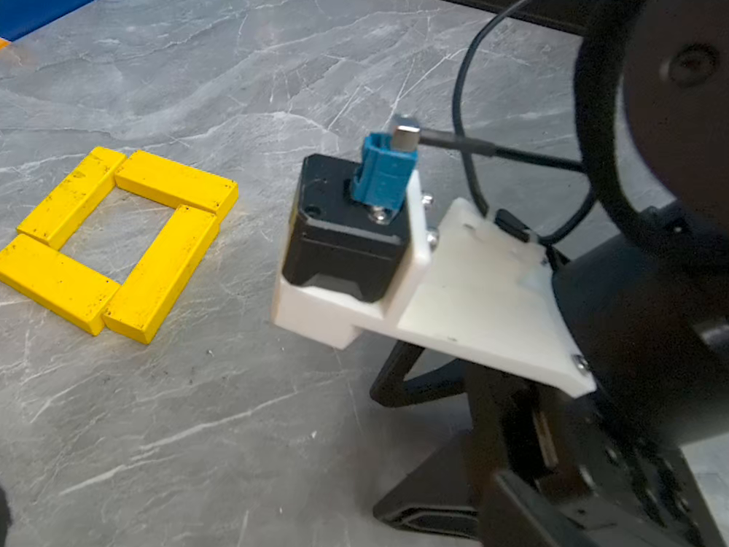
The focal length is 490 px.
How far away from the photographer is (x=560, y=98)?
44.3 cm

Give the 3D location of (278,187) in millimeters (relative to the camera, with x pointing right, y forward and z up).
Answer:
(-65, 354, 60)

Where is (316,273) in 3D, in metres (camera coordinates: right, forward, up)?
(-0.015, 0.140, 0.000)

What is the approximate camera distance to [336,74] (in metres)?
0.447

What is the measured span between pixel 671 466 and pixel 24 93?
0.511 m

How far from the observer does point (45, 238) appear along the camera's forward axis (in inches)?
11.29

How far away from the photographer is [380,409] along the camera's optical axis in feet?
0.874

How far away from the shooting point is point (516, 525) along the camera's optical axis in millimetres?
97

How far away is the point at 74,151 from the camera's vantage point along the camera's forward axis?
35.7 cm

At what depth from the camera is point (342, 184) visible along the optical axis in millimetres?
141

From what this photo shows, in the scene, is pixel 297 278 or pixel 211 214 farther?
pixel 211 214

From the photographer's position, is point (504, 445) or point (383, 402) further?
point (383, 402)

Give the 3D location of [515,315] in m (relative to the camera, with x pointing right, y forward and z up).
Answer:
(0.042, 0.165, -0.011)

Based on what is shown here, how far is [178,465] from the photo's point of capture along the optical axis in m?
0.235

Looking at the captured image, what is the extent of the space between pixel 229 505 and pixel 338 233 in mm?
158

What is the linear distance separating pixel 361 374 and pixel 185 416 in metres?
0.096

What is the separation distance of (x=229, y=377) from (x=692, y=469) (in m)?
0.218

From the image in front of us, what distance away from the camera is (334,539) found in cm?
23.0

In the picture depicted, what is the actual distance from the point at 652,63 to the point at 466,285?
0.079m

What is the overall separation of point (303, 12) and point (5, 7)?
0.347 meters

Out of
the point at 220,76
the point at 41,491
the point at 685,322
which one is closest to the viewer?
the point at 685,322

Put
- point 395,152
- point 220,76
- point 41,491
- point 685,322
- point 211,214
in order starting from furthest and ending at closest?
point 220,76 > point 211,214 > point 41,491 > point 685,322 > point 395,152

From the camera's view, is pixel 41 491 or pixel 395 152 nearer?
pixel 395 152
